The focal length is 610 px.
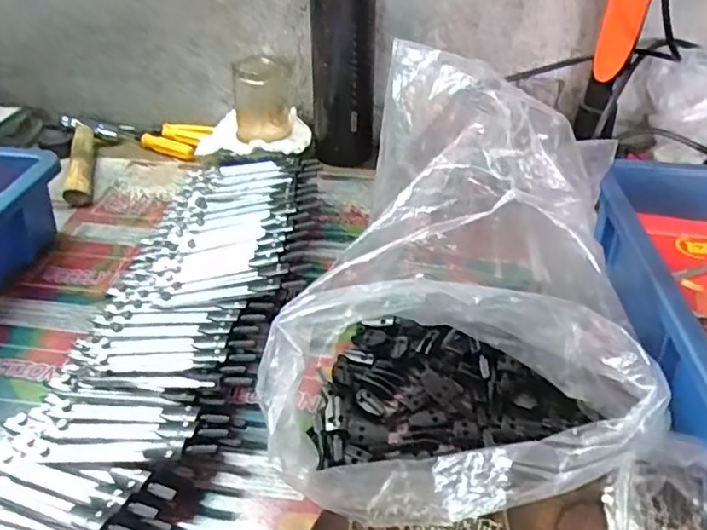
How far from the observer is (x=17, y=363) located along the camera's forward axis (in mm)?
416

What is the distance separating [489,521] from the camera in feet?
1.048

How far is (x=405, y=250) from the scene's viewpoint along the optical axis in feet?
1.185

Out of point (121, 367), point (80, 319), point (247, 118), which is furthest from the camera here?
point (247, 118)

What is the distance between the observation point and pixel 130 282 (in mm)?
478

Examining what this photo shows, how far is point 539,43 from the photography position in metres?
0.637

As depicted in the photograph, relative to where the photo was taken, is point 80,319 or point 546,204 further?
point 80,319

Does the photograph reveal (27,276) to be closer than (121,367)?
No

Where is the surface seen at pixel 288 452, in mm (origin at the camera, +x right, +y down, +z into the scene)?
(-33, 95, 309)

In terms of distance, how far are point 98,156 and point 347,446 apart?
454mm

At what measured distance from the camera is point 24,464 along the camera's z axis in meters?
0.344

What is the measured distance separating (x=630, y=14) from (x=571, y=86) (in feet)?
0.349

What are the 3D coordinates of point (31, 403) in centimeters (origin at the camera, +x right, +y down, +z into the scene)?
(-20.8, 9.0, 39.5)

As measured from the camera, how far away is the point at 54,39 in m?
0.648

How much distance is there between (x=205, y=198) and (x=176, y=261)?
3.83 inches

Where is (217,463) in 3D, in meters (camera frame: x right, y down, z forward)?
(-0.079, 0.117, 0.358)

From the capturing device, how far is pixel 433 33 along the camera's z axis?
0.634 meters

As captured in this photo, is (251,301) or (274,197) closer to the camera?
(251,301)

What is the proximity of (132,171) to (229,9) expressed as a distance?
0.643ft

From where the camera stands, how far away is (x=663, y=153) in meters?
0.641

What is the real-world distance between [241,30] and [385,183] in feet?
1.028

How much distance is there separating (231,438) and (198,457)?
0.036 m

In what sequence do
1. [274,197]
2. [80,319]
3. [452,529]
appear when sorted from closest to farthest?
1. [452,529]
2. [80,319]
3. [274,197]
